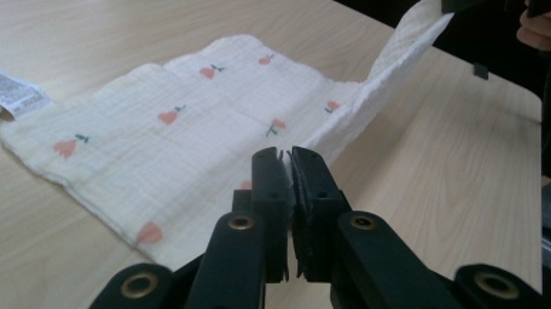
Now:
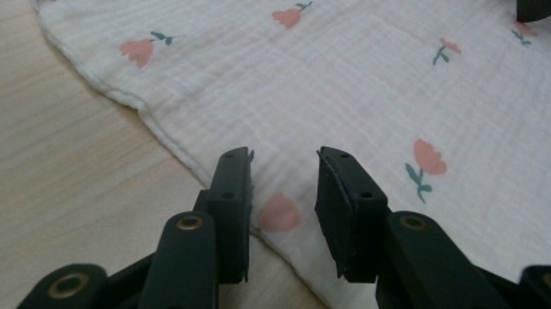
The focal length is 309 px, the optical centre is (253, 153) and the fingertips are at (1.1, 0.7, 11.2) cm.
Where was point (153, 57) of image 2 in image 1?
[75, 151]
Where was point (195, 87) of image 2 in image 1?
[102, 167]
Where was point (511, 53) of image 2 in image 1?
[321, 123]
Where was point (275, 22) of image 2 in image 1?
[159, 121]
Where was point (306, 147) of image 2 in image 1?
[170, 195]
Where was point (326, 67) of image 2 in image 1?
[191, 146]
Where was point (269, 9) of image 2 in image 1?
[156, 113]
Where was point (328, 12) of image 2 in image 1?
[196, 111]
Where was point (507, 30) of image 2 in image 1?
[322, 108]
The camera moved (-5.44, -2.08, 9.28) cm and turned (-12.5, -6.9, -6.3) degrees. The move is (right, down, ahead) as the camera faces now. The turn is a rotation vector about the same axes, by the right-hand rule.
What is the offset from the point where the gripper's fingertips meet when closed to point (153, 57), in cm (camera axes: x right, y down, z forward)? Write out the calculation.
Match in image 1: (75, 151)
Lens distortion: small
With the camera's turn undone = (75, 151) rotated by (12.5, 6.9, 6.3) degrees = (122, 67)
Shift in x = 122 - 153 = -31 px
Pixels from centre = 122 - 253 = -131 px
Depth = (focal length * move right - pixels from centre * move ahead) / shift = (309 * (-5.44) - (-131) * 9.28) / (-31) = (-1680.96 - (-1215.68)) / (-31) = -465.28 / (-31) = 15.0 cm
Right of the camera = (x - centre x) * depth / focal length = (153 - 253) * 15.0 / 309 = -4.9 cm
Down from the camera = (y - centre y) * depth / focal length = (57 - 153) * 15.0 / 309 = -4.7 cm
Offset = (right, down, depth) - fingertips = (-4.9, -4.7, 15.0) - (1.1, 0.7, 11.2) = (-6.0, -5.4, 3.8) cm
Would the fingertips close on that exact spot? no
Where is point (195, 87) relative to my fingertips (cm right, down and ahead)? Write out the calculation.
Match in image 1: (102, 167)
Lens distortion: small
With the camera's turn undone = (102, 167) rotated by (12.5, 6.9, 6.3) degrees = (146, 86)
Shift in x = 146 - 195 = -49 px
Pixels from centre = 146 - 253 = -107 px
Depth = (focal length * move right - pixels from centre * move ahead) / shift = (309 * (-5.44) - (-107) * 9.28) / (-49) = (-1680.96 - (-992.96)) / (-49) = -688 / (-49) = 14.0 cm
Right of the camera = (x - centre x) * depth / focal length = (195 - 253) * 14.0 / 309 = -2.6 cm
Down from the camera = (y - centre y) * depth / focal length = (87 - 153) * 14.0 / 309 = -3.0 cm
Offset = (right, down, depth) - fingertips = (-2.6, -3.0, 14.0) - (1.1, 0.7, 11.2) = (-3.7, -3.7, 2.8) cm
Would the fingertips close on that exact spot? no
